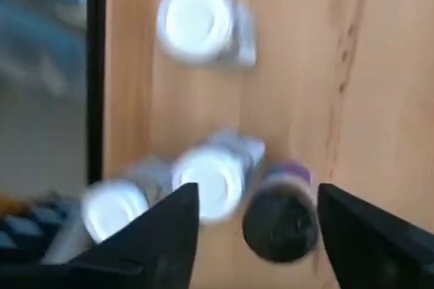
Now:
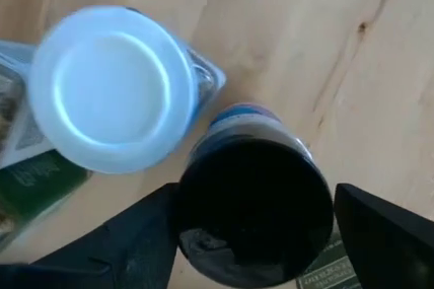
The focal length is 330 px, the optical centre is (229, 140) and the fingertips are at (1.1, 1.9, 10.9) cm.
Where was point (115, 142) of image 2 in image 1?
[211, 210]
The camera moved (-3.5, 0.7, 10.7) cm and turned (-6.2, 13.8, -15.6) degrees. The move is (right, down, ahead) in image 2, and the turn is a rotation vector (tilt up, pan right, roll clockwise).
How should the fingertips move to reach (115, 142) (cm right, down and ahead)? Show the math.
Same point in image 1: (211, 210)
Lens distortion: small, but the point shifts too little to triangulate reliably
Depth by eye ≈ 9.3 cm
Right of the camera = (x - centre x) * depth / focal length = (115 - 229) * 9.3 / 330 = -3.2 cm
Down from the camera = (y - centre y) * depth / focal length = (142 - 140) * 9.3 / 330 = 0.1 cm
Offset = (right, down, depth) - fingertips = (-3.2, 0.1, 9.3) - (1.1, 1.9, 10.9) = (-4.3, -1.8, -1.6) cm
Would closing now pinch that exact spot? no
